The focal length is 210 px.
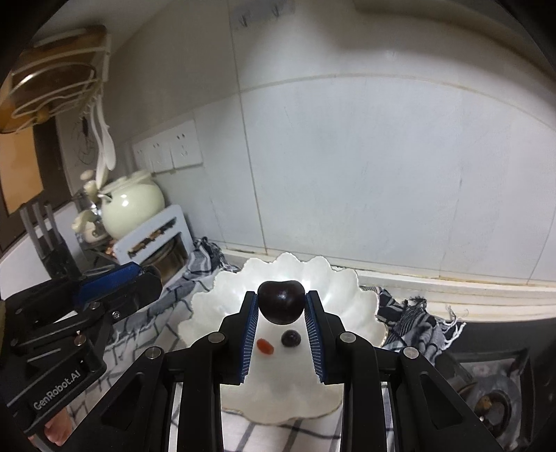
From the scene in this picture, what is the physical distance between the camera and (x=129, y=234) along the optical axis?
31.9cm

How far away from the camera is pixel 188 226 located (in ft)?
1.622

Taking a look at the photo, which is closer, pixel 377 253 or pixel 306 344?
pixel 306 344

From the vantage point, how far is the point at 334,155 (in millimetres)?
281

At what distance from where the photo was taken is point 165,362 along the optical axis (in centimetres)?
6.3

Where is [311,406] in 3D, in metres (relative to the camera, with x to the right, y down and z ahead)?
(0.033, 0.178, 0.175)

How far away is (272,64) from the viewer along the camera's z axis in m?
0.236

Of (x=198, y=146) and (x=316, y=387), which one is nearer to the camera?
(x=316, y=387)

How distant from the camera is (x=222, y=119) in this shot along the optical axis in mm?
314

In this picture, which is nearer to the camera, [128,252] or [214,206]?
[128,252]

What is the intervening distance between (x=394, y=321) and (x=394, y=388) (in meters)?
0.269

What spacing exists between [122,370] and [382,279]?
491 millimetres

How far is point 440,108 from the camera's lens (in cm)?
18.0

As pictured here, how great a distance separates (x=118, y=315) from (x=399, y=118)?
33.7cm

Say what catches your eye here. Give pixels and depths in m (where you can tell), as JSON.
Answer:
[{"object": "red fruit", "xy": [265, 346], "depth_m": 0.281}, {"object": "dark cherry", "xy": [281, 301], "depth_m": 0.116}, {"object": "knife block", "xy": [49, 240]}, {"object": "gas stove", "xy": [493, 393]}, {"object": "dark fruit", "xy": [290, 338], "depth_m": 0.281}]

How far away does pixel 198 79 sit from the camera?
0.928 feet

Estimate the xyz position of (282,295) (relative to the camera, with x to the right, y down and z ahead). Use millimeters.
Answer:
(1, 31, 117)

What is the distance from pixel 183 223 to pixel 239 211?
141mm
